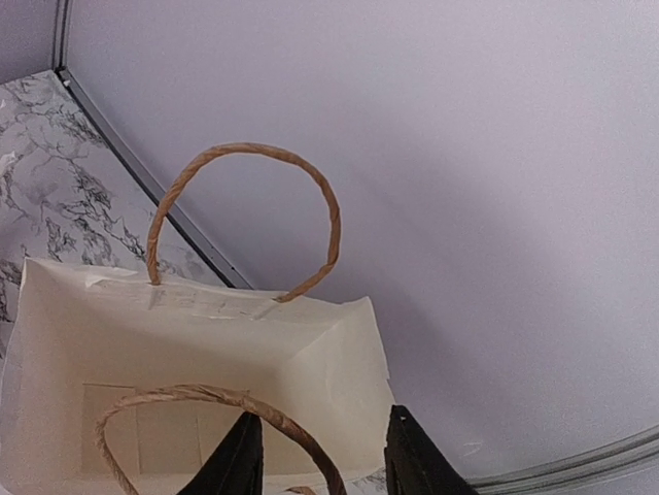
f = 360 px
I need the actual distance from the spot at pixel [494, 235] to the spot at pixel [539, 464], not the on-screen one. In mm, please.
approx. 372 mm
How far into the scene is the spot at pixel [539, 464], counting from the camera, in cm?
approx. 38.2 cm
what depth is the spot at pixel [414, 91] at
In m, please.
approx. 0.287 m
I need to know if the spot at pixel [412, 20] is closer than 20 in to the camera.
yes
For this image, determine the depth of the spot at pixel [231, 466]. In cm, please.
approx. 6.4 cm
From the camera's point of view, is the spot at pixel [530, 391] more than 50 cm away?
no
